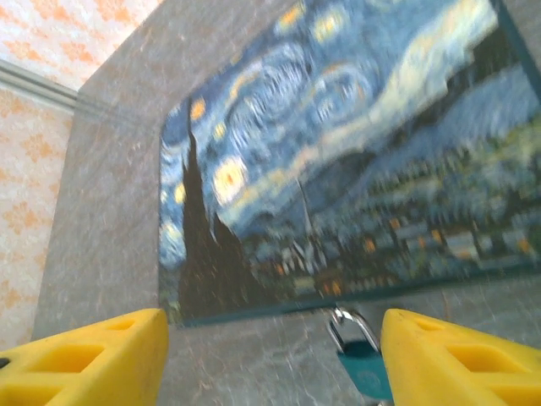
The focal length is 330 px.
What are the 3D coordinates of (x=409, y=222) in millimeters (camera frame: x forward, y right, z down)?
(94, 39, 6)

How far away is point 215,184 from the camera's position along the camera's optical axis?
0.517 feet

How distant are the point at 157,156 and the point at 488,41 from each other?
334mm

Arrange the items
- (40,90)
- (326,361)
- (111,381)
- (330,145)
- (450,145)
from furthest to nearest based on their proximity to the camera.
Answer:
(40,90), (326,361), (330,145), (450,145), (111,381)

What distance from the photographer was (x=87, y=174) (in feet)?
1.665

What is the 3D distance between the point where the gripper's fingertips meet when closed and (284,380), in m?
0.127

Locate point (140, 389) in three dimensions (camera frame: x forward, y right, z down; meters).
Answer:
(0.077, -0.031, 0.045)

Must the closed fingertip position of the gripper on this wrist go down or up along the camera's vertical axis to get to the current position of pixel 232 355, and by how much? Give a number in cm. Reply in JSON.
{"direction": "down", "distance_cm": 7.3}

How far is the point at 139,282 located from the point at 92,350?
0.927 ft

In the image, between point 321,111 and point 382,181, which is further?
point 321,111

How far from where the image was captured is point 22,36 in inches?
21.55

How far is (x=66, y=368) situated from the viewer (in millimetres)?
70

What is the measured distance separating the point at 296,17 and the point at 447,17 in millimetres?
67

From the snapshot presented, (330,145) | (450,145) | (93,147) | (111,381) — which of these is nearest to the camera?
(111,381)

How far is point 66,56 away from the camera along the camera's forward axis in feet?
1.919

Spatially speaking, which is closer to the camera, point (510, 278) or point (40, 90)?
point (510, 278)

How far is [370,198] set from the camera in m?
0.103

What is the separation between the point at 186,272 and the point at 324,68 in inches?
4.32

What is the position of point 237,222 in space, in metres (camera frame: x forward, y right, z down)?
(0.142, -0.016, 0.010)

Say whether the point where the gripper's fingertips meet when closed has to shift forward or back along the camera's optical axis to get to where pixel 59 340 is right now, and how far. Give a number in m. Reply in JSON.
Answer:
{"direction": "back", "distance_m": 0.021}

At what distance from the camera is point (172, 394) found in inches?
10.31

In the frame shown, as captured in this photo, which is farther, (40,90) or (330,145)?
(40,90)

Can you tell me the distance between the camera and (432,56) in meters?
0.099

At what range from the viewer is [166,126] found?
203 millimetres

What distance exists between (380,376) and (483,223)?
0.089 metres

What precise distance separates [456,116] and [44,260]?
28.72 inches

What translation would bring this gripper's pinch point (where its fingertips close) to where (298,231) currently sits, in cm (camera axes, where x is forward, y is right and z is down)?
(2.5, 0.9, -2.4)
